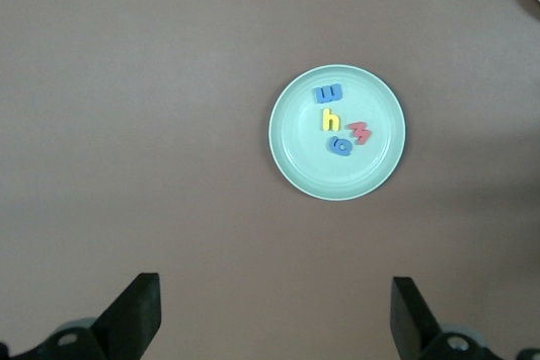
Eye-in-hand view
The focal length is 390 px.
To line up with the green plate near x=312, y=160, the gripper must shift right.
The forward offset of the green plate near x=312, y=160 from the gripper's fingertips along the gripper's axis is 440 mm.
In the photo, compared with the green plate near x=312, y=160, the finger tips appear lower.
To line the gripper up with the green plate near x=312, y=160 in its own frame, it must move 3 mm up.
